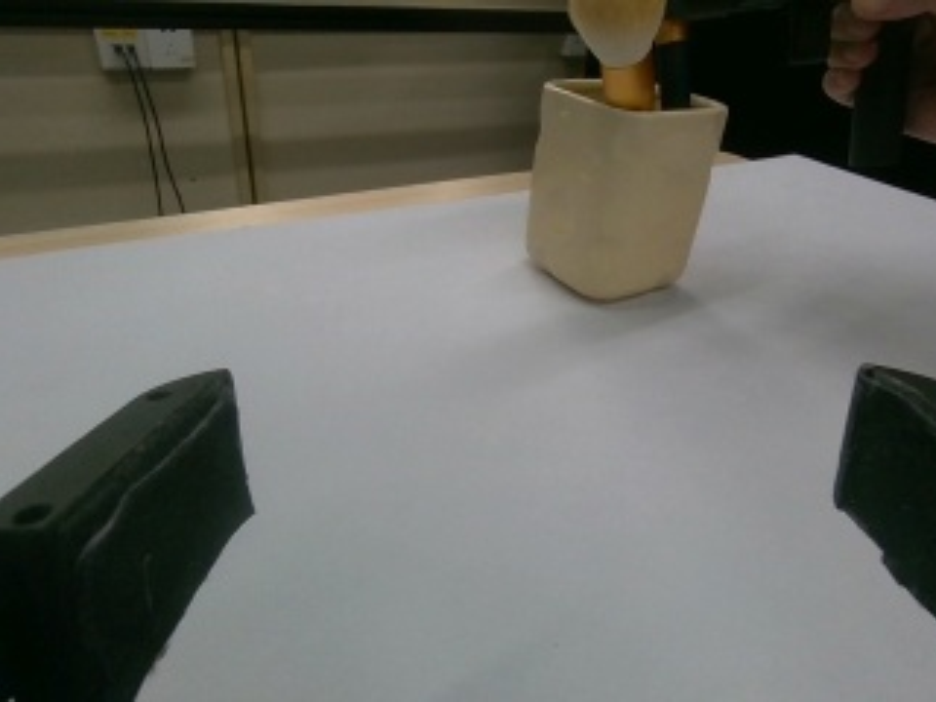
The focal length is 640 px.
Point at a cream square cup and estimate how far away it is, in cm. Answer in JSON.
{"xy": [621, 159], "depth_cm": 32.0}
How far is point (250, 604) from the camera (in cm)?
18.8
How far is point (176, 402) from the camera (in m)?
0.079
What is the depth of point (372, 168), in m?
1.650
